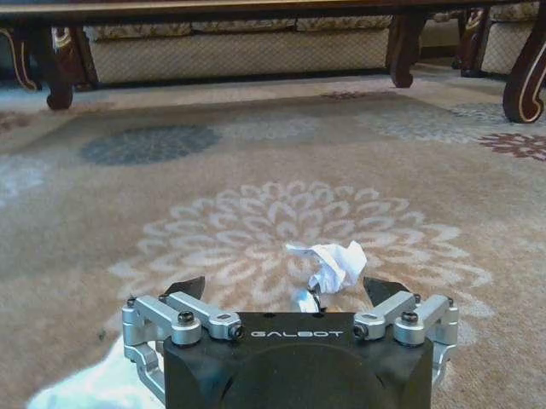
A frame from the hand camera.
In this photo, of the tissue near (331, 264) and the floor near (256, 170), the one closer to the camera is the tissue.
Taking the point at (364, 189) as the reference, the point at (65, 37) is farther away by 109.5 centimeters.
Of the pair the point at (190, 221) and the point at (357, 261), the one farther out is the point at (190, 221).
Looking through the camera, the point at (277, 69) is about 189.3 centimeters away.
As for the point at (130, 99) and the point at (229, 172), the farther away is the point at (130, 99).
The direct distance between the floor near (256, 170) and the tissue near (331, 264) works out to 37.3 centimeters.
